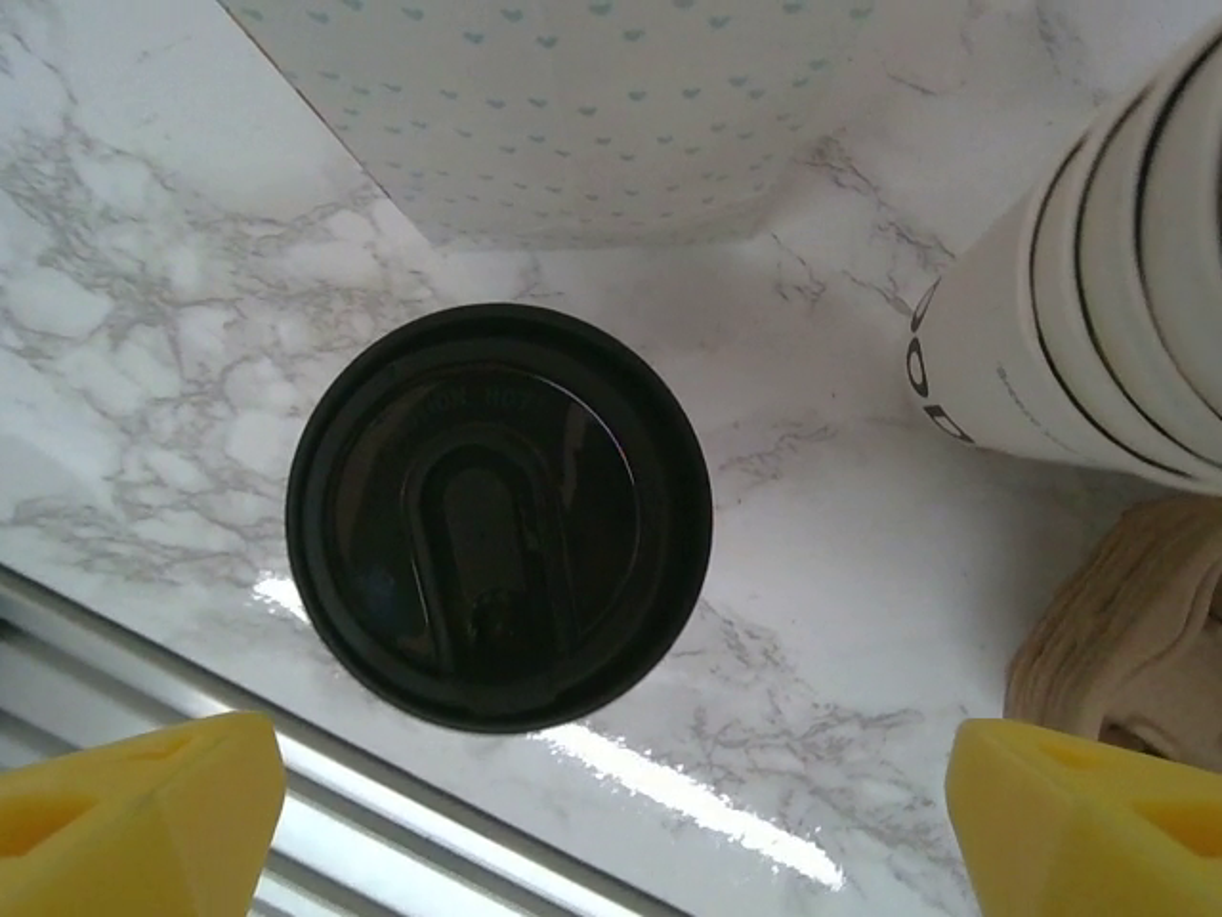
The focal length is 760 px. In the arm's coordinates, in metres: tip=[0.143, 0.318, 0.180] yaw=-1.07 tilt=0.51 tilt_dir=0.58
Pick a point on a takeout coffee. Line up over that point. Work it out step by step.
Takeout coffee: at (499, 518)
Where the gripper would land: (628, 663)
Error right in the picture ≈ -0.025 m
Error up in the picture ≈ 0.027 m
Picture right, in the arm's axes = (cos(yaw), sin(yaw)) = (cos(-1.07), sin(-1.07)) = (0.480, -0.877)
Picture up, in the arm's axes = (-sin(yaw), cos(yaw)) = (0.877, 0.480)
Move = error right × picture right + error up × picture up = -0.025 × (0.480, -0.877) + 0.027 × (0.877, 0.480) = (0.012, 0.035) m
Target = tip + move = (0.143, 0.318) + (0.012, 0.035) = (0.155, 0.353) m
Length of the move = √(0.012² + 0.035²) = 0.037 m
Lined up already (within 0.02 m)? 0.037 ≥ 0.02, so no
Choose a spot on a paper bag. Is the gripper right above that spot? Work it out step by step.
Paper bag: at (575, 115)
Where the gripper would land: (628, 663)
Error right in the picture ≈ -0.011 m
Error up in the picture ≈ 0.110 m
Picture right, in the arm's axes = (cos(yaw), sin(yaw)) = (cos(-1.07), sin(-1.07)) = (0.480, -0.877)
Picture up, in the arm's axes = (-sin(yaw), cos(yaw)) = (0.877, 0.480)
Move = error right × picture right + error up × picture up = -0.011 × (0.480, -0.877) + 0.110 × (0.877, 0.480) = (0.091, 0.062) m
Target = tip + move = (0.143, 0.318) + (0.091, 0.062) = (0.234, 0.380) m
Length of the move = √(0.091² + 0.062²) = 0.110 m
Lined up (within 0.02 m)? 0.110 ≥ 0.02, so no
